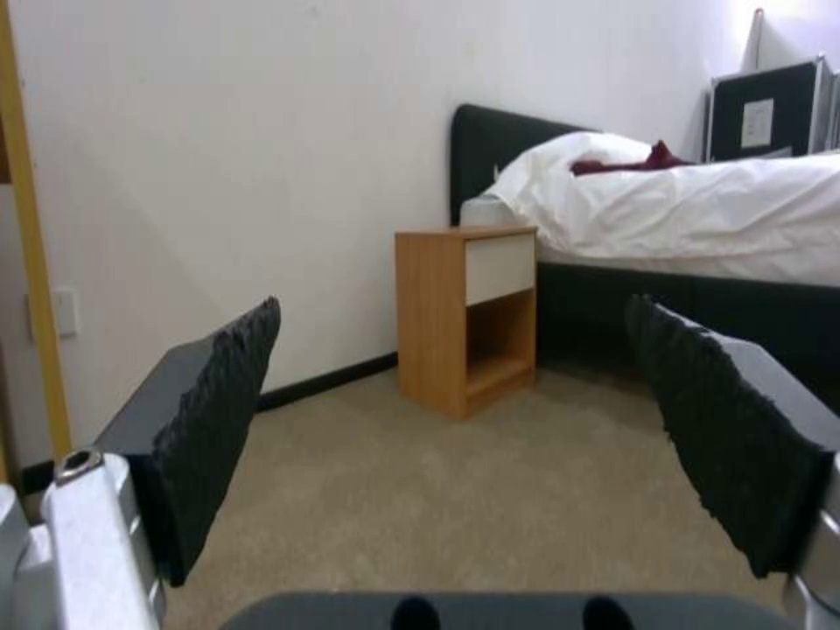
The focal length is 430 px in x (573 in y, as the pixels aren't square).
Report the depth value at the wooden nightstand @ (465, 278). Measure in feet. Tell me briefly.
Somewhere near 4.0 ft.
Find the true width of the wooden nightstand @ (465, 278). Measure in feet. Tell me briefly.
1.6 ft wide.
